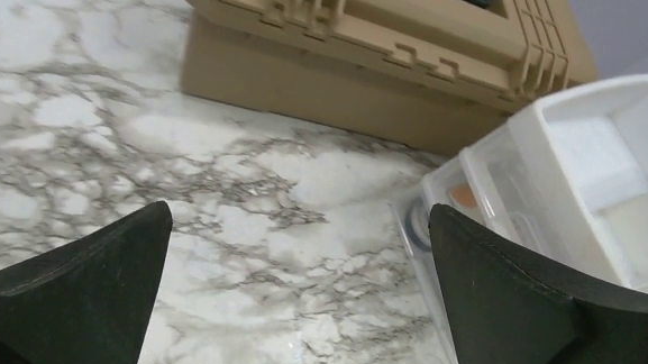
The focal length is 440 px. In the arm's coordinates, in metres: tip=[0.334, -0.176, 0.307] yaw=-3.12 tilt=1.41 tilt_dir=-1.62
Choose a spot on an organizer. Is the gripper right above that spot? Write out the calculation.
Organizer: pixel (585, 164)
Going straight down, the gripper lands at: (168, 334)
Offset right in the image ≈ 0.319 m
Offset up in the image ≈ 0.137 m
Image right, in the arm's axes = (cos(yaw), sin(yaw)) = (cos(-3.12), sin(-3.12)) = (-1.000, -0.022)
Image up, in the arm's axes = (-sin(yaw), cos(yaw)) = (0.022, -1.000)
Move = offset right * image right + offset up * image up = 0.319 * (-1.000, -0.022) + 0.137 * (0.022, -1.000) = (-0.316, -0.144) m
Goal = tip + move = (0.334, -0.176) + (-0.316, -0.144) = (0.018, -0.320) m
Distance to move = sqrt((-0.316)^2 + (-0.144)^2) = 0.347 m
Lined up (within 0.02 m)? 0.347 >= 0.02, so no
